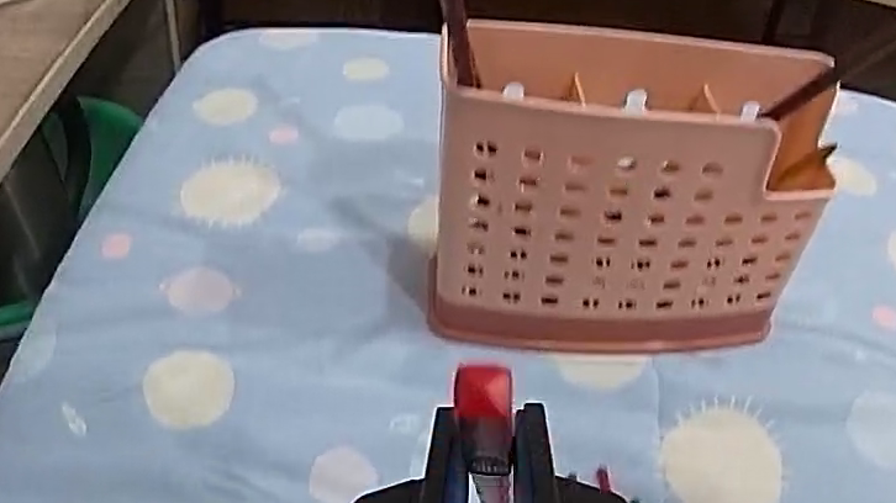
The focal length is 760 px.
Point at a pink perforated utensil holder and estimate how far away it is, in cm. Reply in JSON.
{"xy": [593, 223], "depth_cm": 32.5}
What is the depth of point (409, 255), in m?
0.418
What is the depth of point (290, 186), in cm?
44.8
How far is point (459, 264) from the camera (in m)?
0.348
